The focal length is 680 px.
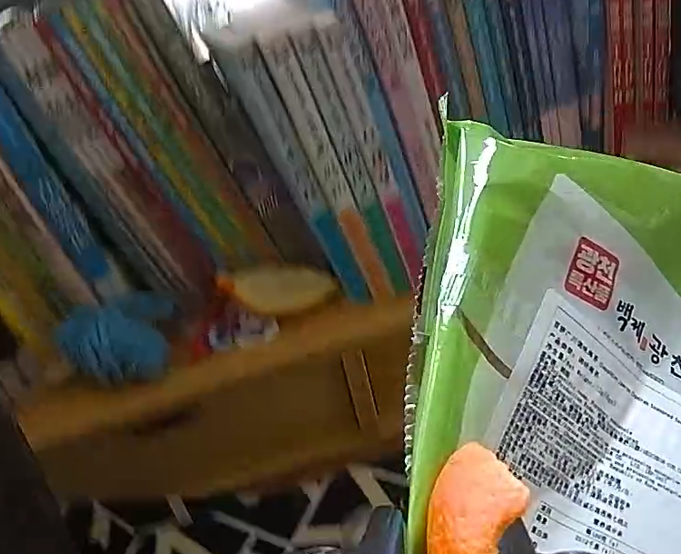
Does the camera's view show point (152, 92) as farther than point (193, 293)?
No

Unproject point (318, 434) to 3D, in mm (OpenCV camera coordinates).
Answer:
(-14, 93, 397)

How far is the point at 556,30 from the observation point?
34.8cm

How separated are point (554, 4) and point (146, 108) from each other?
22.5 cm

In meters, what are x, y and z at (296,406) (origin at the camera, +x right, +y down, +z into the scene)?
(-0.026, 0.073, 0.382)

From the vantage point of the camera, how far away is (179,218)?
0.38 m

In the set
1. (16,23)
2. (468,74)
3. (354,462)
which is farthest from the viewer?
(354,462)

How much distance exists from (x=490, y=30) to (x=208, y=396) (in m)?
0.25

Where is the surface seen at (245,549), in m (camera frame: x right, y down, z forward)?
(-0.057, 0.150, 0.356)

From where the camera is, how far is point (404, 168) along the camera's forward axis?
0.35 metres

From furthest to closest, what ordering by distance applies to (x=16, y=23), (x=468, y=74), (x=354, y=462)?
(x=354, y=462) → (x=468, y=74) → (x=16, y=23)

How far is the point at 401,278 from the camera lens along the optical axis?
1.234 feet

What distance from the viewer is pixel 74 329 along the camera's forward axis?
13.94 inches

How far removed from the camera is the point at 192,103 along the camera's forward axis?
1.137ft

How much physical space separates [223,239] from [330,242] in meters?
0.07

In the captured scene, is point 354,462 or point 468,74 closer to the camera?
point 468,74

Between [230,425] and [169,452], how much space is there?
41mm

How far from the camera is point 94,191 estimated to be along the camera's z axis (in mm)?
357

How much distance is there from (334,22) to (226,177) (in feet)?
0.38

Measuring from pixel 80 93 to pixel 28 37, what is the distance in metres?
0.04

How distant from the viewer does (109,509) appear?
386mm

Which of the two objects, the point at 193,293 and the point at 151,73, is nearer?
the point at 151,73

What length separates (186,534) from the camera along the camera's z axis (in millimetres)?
370
